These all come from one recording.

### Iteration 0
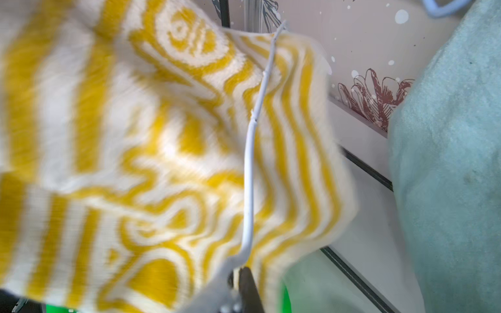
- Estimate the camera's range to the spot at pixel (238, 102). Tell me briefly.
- Depth: 17.6 centimetres.
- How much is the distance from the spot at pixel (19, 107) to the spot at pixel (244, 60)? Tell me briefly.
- Roughly 14.4 centimetres.
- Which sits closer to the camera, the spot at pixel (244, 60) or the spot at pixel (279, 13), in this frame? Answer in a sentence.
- The spot at pixel (244, 60) is the nearer one.
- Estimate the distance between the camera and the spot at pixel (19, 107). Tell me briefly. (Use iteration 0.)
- About 9.1 centimetres.

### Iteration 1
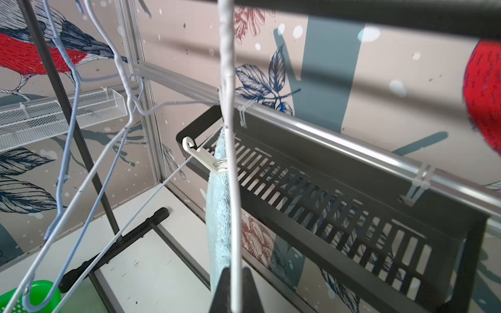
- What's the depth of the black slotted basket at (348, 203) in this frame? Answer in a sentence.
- I'd say 32.2 centimetres.
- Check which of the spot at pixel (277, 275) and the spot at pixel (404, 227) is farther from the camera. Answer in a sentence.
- The more distant is the spot at pixel (277, 275).
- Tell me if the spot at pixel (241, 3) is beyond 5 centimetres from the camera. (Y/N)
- Y.
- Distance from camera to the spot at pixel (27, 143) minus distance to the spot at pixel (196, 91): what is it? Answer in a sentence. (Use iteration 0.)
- I'd say -6.7 centimetres.
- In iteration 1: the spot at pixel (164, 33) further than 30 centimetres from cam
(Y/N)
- Y.

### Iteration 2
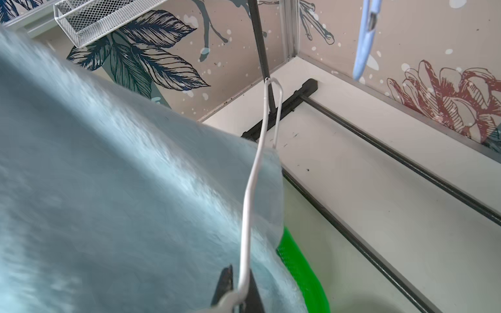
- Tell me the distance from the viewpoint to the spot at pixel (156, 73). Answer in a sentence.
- The camera is 57.6 centimetres from the spot at pixel (156, 73).
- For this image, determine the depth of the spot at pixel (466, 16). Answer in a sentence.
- I'd estimate 39.8 centimetres.
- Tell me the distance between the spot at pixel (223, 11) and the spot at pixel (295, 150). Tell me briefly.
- About 40.3 centimetres.
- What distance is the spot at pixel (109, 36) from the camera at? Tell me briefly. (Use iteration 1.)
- 59.3 centimetres or so.
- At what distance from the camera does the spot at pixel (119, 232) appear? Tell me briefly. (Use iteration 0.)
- Looks like 13.3 centimetres.
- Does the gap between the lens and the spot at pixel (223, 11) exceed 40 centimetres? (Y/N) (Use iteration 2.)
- Y.
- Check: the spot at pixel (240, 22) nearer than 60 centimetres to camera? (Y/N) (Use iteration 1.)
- Y.
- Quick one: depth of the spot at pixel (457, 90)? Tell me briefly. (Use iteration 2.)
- 46.8 centimetres or so.
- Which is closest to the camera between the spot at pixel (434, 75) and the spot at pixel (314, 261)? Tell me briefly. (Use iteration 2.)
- Closer: the spot at pixel (314, 261)
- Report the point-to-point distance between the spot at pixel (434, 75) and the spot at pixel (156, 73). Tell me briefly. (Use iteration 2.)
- Around 65.4 centimetres, point to point.
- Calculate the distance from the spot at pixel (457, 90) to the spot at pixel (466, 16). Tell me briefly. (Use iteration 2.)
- roughly 13.0 centimetres
